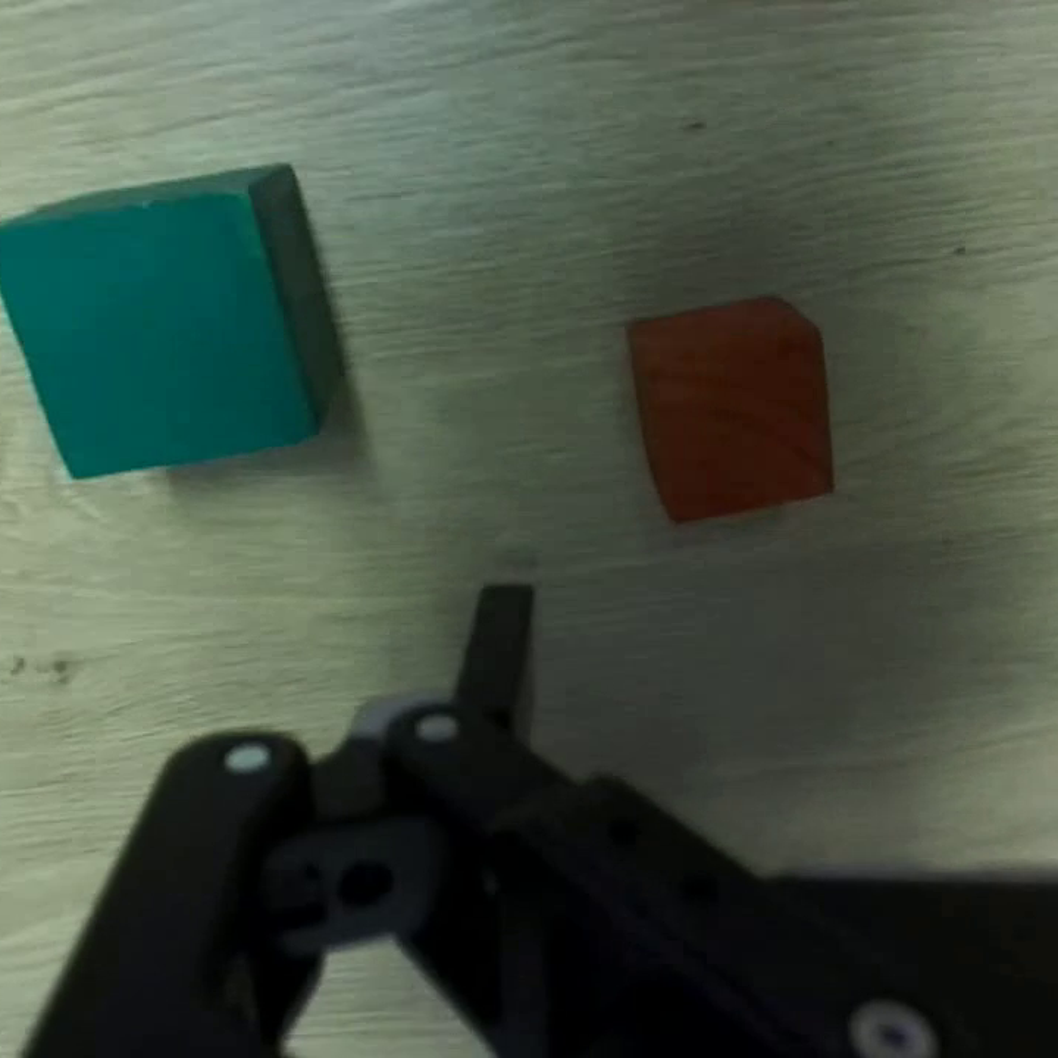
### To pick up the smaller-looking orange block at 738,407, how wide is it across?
Close to 4.5 cm.

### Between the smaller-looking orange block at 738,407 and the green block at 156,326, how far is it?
About 12.6 cm apart.

